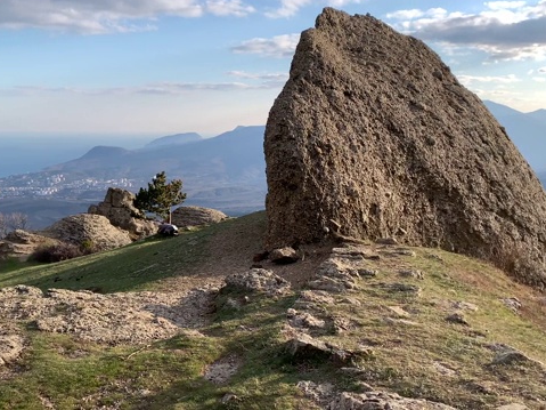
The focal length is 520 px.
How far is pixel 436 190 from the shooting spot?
24625 millimetres

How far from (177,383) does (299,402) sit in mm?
2368

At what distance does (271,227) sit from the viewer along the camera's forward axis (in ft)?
70.8

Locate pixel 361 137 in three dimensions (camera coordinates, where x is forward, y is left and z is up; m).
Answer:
(24.08, -4.03, 3.06)

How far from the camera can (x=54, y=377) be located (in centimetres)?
902

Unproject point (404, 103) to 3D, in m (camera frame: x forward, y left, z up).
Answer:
(27.41, -6.73, 5.23)

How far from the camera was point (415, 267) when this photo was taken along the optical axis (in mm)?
18025

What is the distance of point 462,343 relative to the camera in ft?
35.9

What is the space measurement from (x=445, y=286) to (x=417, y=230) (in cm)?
701

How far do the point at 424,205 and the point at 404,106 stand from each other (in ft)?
19.1

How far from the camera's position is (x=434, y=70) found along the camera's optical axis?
31.3m

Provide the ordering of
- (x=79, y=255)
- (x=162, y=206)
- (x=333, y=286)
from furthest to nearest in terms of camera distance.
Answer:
(x=162, y=206), (x=79, y=255), (x=333, y=286)

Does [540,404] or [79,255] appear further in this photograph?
[79,255]

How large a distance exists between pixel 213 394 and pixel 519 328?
910 cm

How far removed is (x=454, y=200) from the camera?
24.5 meters

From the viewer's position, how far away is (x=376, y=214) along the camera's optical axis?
22.3 metres

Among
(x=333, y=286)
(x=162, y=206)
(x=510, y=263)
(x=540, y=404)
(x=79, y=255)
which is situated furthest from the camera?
(x=162, y=206)

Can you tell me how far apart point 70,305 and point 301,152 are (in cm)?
1135

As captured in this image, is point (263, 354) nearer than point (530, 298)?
Yes

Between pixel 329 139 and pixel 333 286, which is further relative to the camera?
pixel 329 139

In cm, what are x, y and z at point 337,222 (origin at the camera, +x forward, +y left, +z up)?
(2097, -257, -68)

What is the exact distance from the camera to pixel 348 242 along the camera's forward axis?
67.0ft

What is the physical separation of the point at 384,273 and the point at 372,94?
12.5 meters
